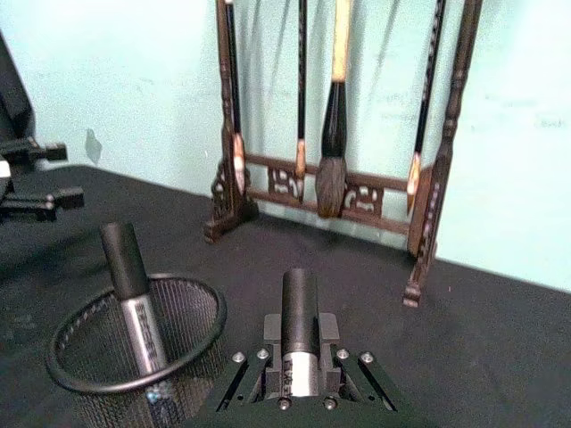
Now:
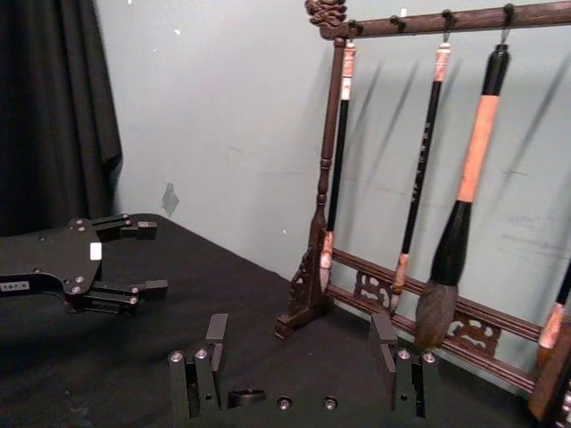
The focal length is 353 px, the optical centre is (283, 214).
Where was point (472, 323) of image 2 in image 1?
[361, 190]
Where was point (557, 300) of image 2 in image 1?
[414, 152]
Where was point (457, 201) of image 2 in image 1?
[332, 84]
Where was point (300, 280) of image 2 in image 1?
[219, 186]
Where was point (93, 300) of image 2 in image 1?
[10, 212]
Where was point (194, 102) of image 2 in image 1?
[96, 35]
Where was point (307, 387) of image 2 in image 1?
[233, 270]
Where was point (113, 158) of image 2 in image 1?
[22, 112]
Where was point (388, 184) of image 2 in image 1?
[288, 87]
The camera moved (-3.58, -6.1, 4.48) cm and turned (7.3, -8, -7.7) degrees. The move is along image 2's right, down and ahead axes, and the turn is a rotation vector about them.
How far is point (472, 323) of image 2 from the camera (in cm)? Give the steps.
Same point in image 1: (361, 190)
Lens distortion: small
Corrected for the turn = (361, 190) rotated by (-7.3, 8, 7.7) degrees = (414, 249)
Parallax in y = 249 − 323 = -74 px
Pixels from centre = 249 − 214 = 35 px
Depth = (focal length × move down − pixels from centre × move ahead) ÷ parallax = (353 × (-6.1) − 35 × 4.48) ÷ (-74) = (-2153.3 − 156.8) ÷ (-74) = -2310.1 ÷ (-74) = 31.2 cm
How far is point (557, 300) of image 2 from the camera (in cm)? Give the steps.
Same point in image 1: (414, 152)
Lens distortion: small
Corrected for the turn = (414, 152) rotated by (-7.3, 8, 7.7) degrees = (476, 217)
Parallax in y = 217 − 300 = -83 px
Pixels from centre = 217 − 214 = 3 px
Depth = (focal length × move down − pixels from centre × move ahead) ÷ parallax = (353 × (-6.1) − 3 × 4.48) ÷ (-83) = (-2153.3 − 13.44) ÷ (-83) = -2166.74 ÷ (-83) = 26.1 cm
